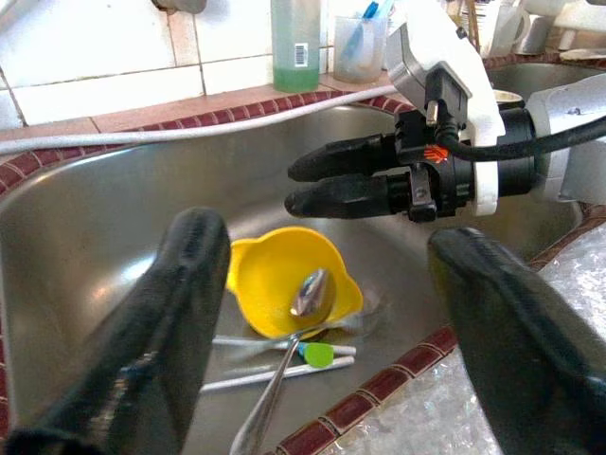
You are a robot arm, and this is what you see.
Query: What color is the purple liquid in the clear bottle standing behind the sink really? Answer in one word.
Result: Green
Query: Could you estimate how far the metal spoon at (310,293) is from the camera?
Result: It's 0.346 metres away.
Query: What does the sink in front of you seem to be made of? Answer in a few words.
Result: Shiny metal, probably stainless steel
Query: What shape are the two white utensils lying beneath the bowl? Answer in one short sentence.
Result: They are long, thin and straight, like sticks.
